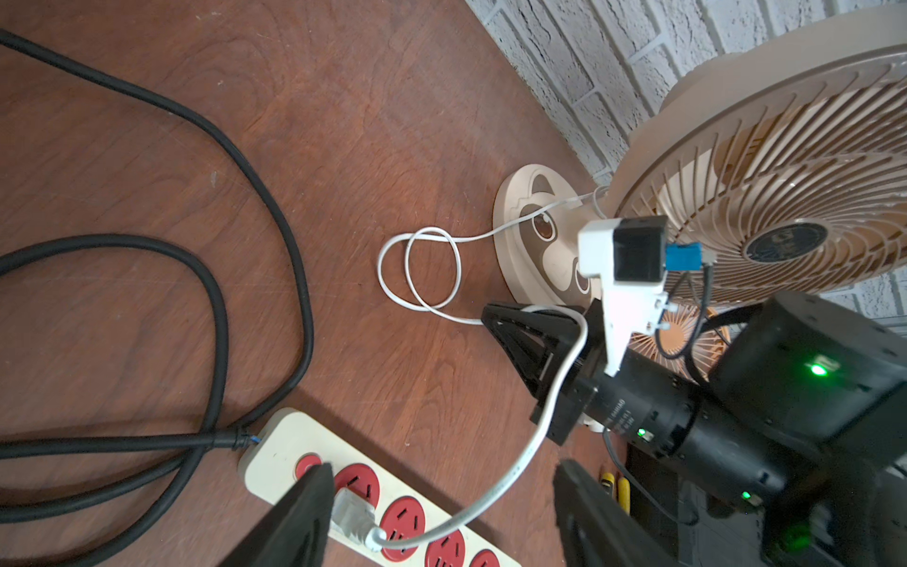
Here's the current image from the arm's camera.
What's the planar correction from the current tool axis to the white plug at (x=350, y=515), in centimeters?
Left: 5.4cm, then down: 9.6cm

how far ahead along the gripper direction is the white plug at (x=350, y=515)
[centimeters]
Around 4.3cm

